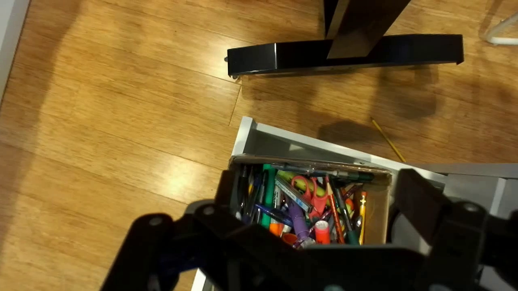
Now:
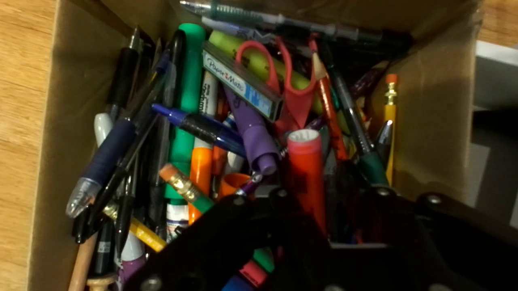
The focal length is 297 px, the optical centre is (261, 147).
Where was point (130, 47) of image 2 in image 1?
[243, 176]
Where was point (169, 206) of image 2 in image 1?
hidden
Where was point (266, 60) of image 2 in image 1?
[305, 182]
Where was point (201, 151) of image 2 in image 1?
[274, 225]
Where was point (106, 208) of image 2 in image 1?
hidden
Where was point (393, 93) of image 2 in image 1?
[364, 200]
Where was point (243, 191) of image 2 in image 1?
[294, 246]
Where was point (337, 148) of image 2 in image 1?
[337, 226]
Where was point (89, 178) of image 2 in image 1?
hidden
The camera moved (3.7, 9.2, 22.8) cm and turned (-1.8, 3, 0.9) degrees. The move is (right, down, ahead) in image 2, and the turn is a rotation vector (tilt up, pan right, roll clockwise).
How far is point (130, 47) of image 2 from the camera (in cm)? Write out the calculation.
In image 1: (243, 176)
Lens distortion: small
Corrected for the turn = (243, 176) rotated by (1.8, -3, -0.9) degrees = (228, 167)
Shift in y = 167 − 47 = 120 px
Pixels from centre = 167 − 147 = 20 px
Depth = (focal length × move down − pixels from centre × move ahead) ÷ shift = (297 × 9.2 − 20 × 22.8) ÷ 120 = (2732.4 − 456) ÷ 120 = 2276.4 ÷ 120 = 19.0 cm
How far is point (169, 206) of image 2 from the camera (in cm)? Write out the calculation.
In image 1: hidden, so can't triangulate
Depth by eye ≈ 18.5 cm
